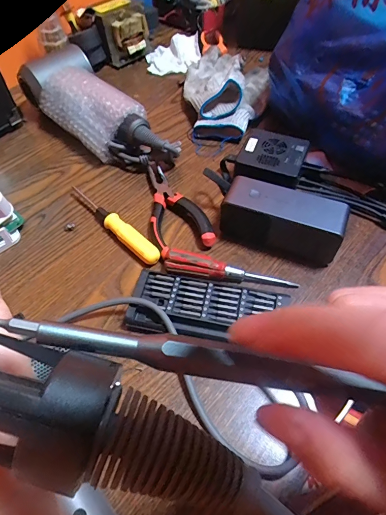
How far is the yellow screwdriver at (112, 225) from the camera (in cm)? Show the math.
Edges: (73, 187), (157, 263)
True span across the view ~ 13.5 cm
Apparent span = sqrt((157 - 73)**2 + (263 - 187)**2) = 113 px
Focal length ~ 350 px
Depth = focal length * true span / apparent span = 350 * 13.5 / 113 = 41.8 cm
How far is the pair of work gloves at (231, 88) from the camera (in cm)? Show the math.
Edges: (215, 46), (215, 140)
True span across the view ~ 15.0 cm
Apparent span = 140 - 46 = 94 px
Depth = focal length * true span / apparent span = 350 * 15.0 / 94 = 55.9 cm
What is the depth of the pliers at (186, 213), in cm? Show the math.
Edges: (162, 169), (162, 255)
True span across the view ~ 10.7 cm
Apparent span = 255 - 169 = 86 px
Depth = focal length * true span / apparent span = 350 * 10.7 / 86 = 43.5 cm
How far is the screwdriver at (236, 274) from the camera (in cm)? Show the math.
Edges: (162, 258), (299, 284)
True span across the view ~ 14.7 cm
Apparent span = sqrt((299 - 162)**2 + (284 - 258)**2) = 139 px
Depth = focal length * true span / apparent span = 350 * 14.7 / 139 = 37.0 cm
